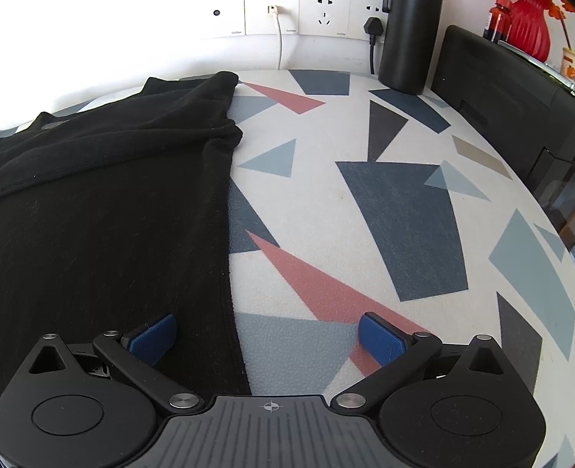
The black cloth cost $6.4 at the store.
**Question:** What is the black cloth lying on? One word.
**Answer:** Tablecloth

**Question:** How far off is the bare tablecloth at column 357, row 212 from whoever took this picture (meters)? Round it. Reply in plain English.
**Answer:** The bare tablecloth at column 357, row 212 is at a depth of 0.21m.

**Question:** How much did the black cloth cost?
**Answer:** The black cloth cost $6.4.

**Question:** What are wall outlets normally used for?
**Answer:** Powering electrical devices

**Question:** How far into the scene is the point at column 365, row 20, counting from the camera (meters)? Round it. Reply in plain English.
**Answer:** In this image, the depth of the point at column 365, row 20 is roughly 0.37m.

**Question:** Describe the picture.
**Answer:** A black gripper with blue pads is in front of a black cloth spread on a surface covered in a geometric pattern, with wall outlets and a few dark and red items at the back.

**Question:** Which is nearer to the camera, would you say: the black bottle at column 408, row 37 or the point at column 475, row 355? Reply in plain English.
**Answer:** In this photo, of the black bottle at column 408, row 37 and the point at column 475, row 355, the one closer to the camera is the point at column 475, row 355.

